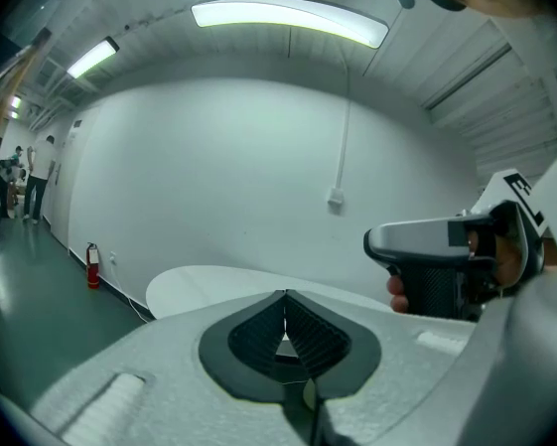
hey which is further back, the spot at pixel x=204, y=274 or the spot at pixel x=377, y=199 -> The spot at pixel x=377, y=199 lies farther out.
hey which is further back, the spot at pixel x=207, y=277 or the spot at pixel x=273, y=174 -> The spot at pixel x=273, y=174 lies farther out.
hey which is further back, the spot at pixel x=318, y=139 or the spot at pixel x=165, y=281 -> The spot at pixel x=318, y=139 lies farther out.
Judge whether the spot at pixel x=169, y=102 lies more than 400 mm away from the camera. Return a boolean. -> True
I'd like to know the distance between the spot at pixel x=377, y=199 and the spot at pixel x=207, y=277. Answer in mm. -> Just about 1165 mm.
